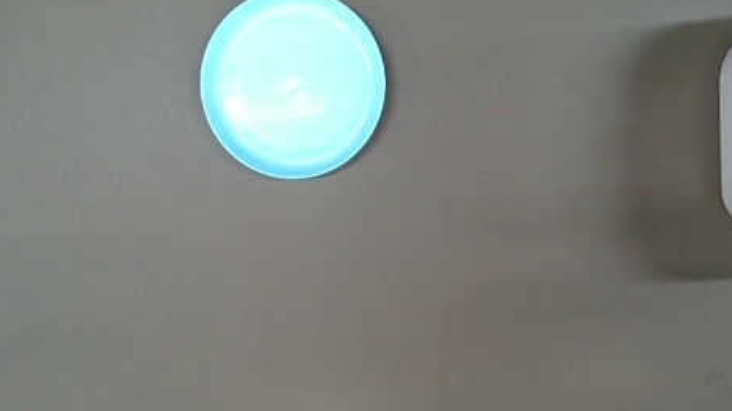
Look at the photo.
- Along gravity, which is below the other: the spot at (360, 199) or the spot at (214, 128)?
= spot at (360, 199)
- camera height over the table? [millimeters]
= 632
